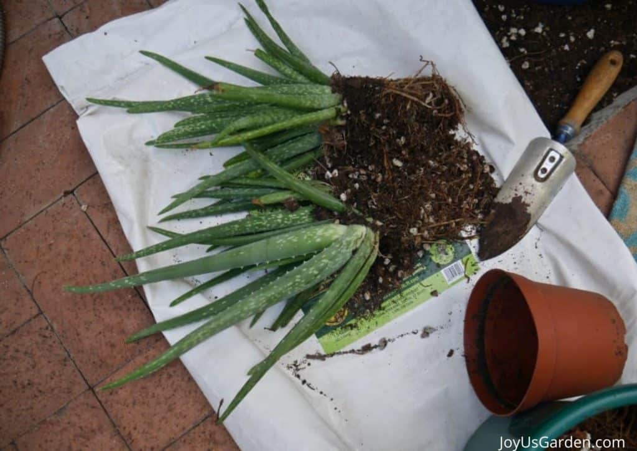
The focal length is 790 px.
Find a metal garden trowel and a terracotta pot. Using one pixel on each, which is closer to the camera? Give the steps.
Metal garden trowel: pixel (542, 167), depth ≈ 94.5 cm
Terracotta pot: pixel (538, 342), depth ≈ 85.3 cm
Depths: 85.3 < 94.5
Closer to the camera: terracotta pot
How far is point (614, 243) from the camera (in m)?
0.985
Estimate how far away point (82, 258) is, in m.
1.064
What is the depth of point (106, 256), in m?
1.065
